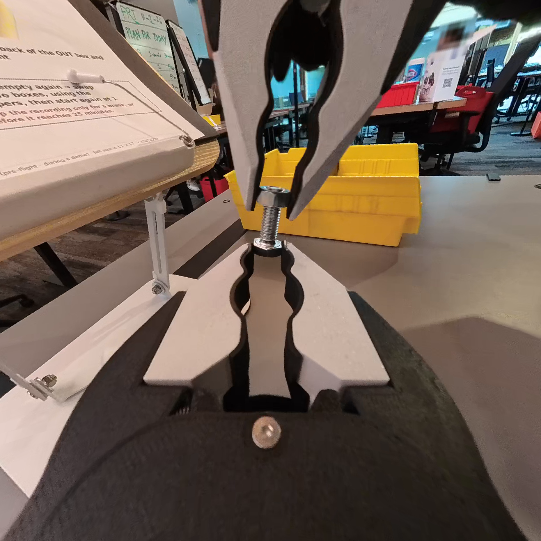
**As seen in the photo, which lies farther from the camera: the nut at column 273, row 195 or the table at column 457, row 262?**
The table is deeper.

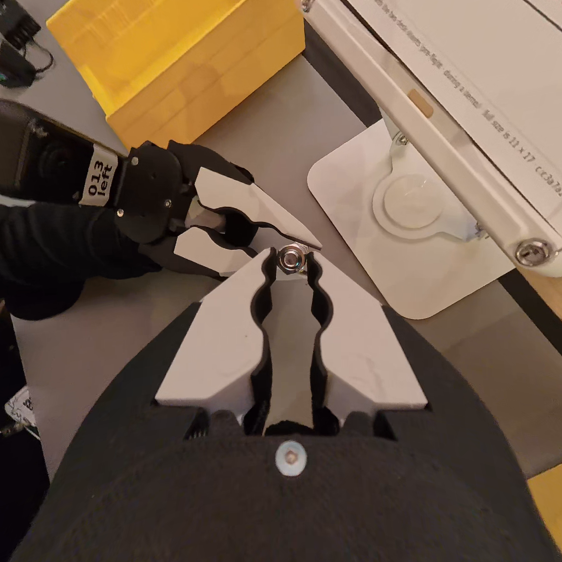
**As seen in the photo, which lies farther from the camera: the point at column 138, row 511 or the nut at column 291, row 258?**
The nut at column 291, row 258 is deeper.

